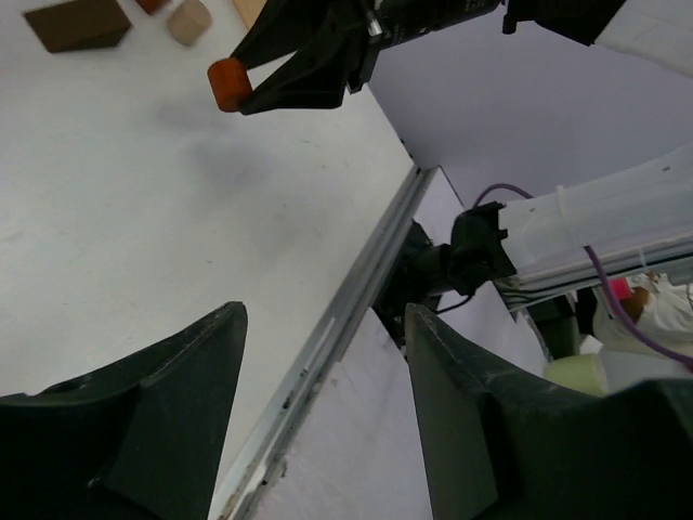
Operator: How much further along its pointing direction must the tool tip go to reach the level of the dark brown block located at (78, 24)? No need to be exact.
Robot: About 25 cm.
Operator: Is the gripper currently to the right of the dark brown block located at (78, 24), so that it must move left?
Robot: Yes
